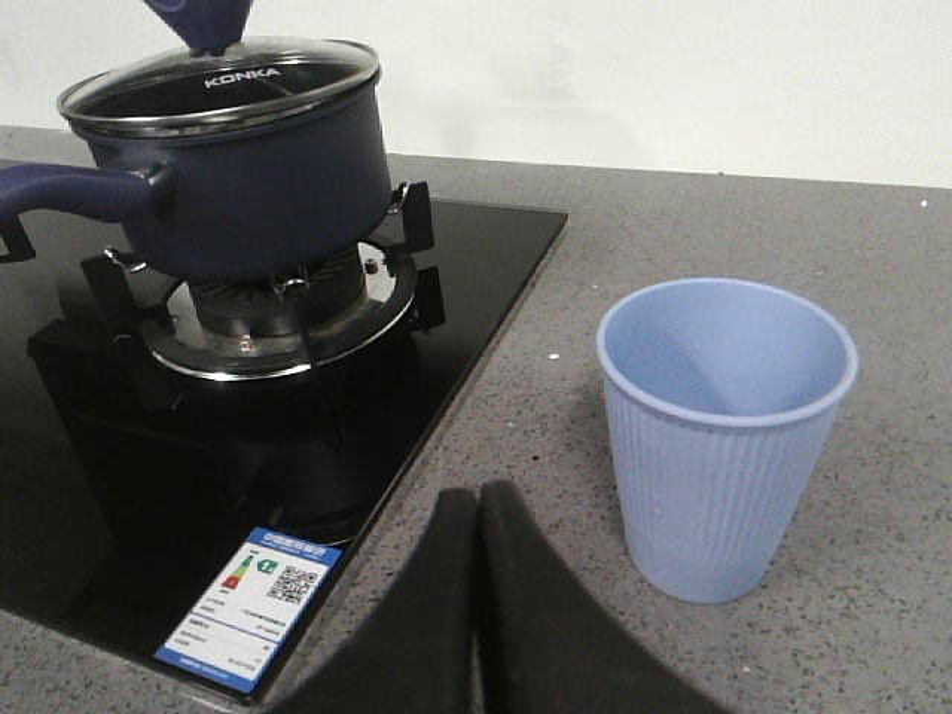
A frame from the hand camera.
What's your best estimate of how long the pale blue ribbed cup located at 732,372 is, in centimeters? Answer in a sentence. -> The span of the pale blue ribbed cup located at 732,372 along its longest direction is 11.7 cm.
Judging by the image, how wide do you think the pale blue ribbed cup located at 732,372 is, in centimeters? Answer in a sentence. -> Measured across, the pale blue ribbed cup located at 732,372 comes to 7.2 cm.
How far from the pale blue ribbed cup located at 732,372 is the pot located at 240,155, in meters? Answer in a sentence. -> The pot located at 240,155 and the pale blue ribbed cup located at 732,372 sit about 0.248 m from each other.
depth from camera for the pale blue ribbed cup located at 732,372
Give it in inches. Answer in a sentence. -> From the viewpoint of this photo, the pale blue ribbed cup located at 732,372 is 11.4 in away.
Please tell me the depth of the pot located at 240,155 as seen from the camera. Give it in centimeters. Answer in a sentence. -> Looking through the camera, the pot located at 240,155 is about 35.4 cm away.
